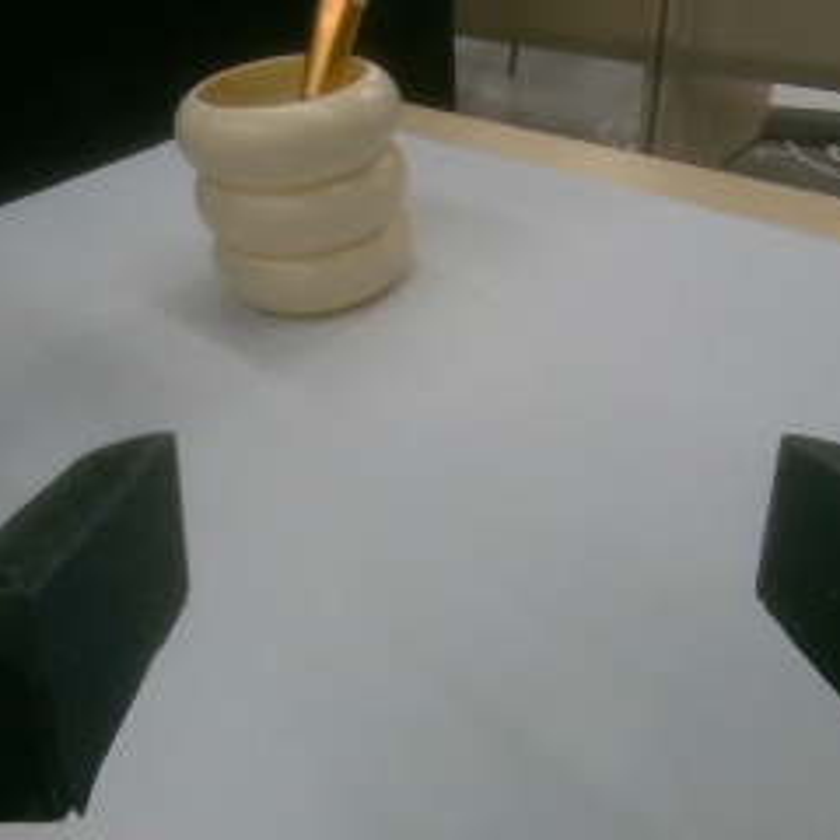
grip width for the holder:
10 centimetres
